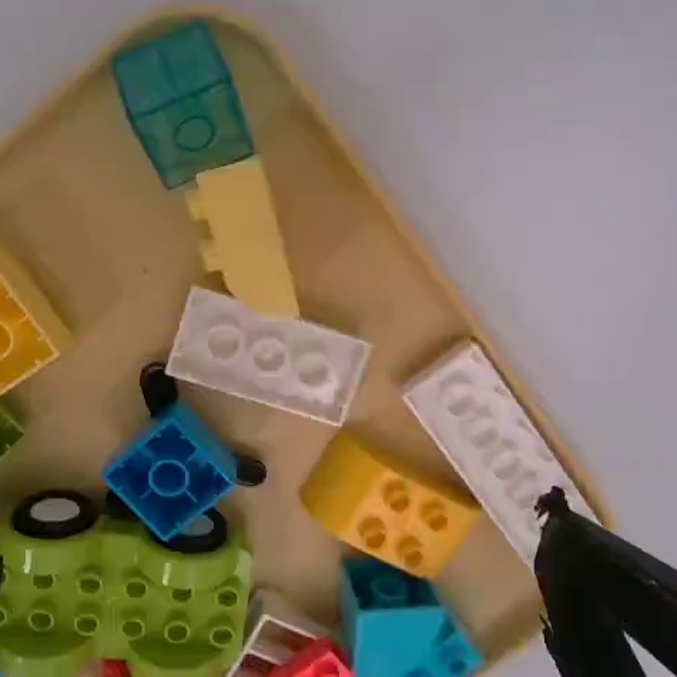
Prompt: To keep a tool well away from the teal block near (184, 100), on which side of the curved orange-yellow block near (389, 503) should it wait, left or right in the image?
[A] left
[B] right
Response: [B] right

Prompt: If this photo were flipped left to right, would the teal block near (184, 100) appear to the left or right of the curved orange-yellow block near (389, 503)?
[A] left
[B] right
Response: [B] right

